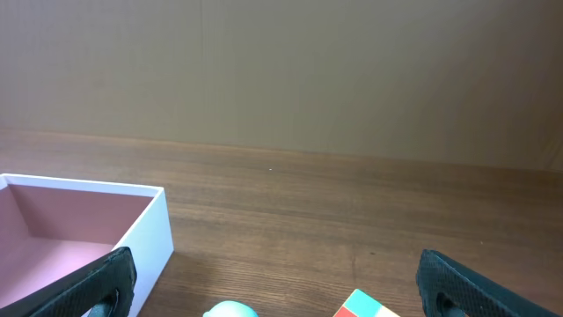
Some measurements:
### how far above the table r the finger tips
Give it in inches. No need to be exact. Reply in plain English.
The tips are 7 inches up.

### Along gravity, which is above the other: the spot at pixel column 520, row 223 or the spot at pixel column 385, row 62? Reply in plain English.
The spot at pixel column 385, row 62 is higher.

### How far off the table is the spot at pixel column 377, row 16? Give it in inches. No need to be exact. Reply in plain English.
Its height is 11 inches.

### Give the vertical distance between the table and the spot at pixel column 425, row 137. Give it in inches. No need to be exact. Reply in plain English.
It's 2 inches up.

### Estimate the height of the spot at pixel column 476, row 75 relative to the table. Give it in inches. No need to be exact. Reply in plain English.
It's 7 inches up.

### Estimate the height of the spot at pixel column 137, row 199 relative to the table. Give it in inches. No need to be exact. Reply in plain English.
Its height is 3 inches.

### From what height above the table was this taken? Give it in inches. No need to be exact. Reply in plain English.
The camera is at 10 inches.

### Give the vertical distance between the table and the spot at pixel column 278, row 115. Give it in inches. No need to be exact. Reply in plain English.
It's 3 inches up.

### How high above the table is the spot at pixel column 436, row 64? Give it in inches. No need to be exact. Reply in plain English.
Its height is 8 inches.

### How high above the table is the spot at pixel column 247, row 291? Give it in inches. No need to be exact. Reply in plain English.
Its height is 0 inches.

